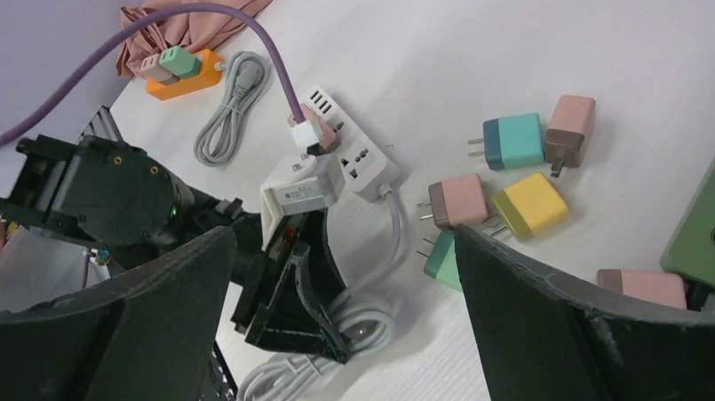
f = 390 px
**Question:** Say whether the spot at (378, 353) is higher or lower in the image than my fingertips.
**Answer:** lower

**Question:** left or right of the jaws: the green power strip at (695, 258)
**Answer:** right

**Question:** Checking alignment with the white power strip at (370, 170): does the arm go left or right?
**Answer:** right

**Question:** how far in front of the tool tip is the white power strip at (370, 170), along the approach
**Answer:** about 0.175 meters

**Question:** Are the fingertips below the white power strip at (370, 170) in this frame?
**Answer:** yes

